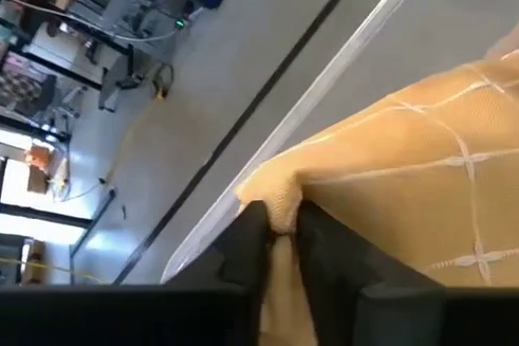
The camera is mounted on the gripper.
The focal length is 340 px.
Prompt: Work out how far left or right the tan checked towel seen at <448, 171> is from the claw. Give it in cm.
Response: right: 5.6

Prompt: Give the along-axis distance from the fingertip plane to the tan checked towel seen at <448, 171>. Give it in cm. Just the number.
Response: 1.0

